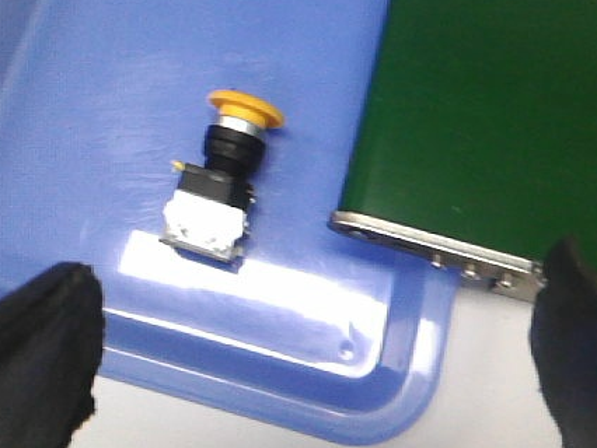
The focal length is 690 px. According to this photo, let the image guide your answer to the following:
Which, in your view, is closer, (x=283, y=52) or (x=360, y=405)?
(x=360, y=405)

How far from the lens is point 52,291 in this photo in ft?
0.33

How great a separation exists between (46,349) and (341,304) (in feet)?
0.80

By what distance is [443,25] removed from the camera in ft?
0.96

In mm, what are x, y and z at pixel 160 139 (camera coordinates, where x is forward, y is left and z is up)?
(350, 70, 43)

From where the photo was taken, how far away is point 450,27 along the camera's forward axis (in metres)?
0.29

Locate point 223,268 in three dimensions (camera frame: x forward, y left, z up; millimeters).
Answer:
(337, 36, -21)

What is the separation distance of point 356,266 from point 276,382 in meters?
0.07

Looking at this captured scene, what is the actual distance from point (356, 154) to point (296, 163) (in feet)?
0.22

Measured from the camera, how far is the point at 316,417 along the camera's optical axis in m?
0.30

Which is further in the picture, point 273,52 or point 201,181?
point 273,52

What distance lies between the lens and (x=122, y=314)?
33.4 centimetres

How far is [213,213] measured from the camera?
31.4cm

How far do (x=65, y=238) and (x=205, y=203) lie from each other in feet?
0.25

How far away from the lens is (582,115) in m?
0.28

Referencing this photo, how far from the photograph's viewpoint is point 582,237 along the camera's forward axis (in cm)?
27.3

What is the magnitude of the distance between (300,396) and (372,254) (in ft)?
0.25

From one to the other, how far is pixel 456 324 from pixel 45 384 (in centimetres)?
25.9

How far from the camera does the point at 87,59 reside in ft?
1.18

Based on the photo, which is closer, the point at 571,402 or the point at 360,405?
the point at 571,402

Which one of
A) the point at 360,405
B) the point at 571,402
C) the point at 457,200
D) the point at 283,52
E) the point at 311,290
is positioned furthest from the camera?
the point at 283,52

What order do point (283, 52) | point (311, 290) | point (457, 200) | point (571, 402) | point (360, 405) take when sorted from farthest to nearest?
point (283, 52) > point (311, 290) > point (360, 405) > point (457, 200) > point (571, 402)

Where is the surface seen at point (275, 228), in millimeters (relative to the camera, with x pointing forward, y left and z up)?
(340, 11, -2)
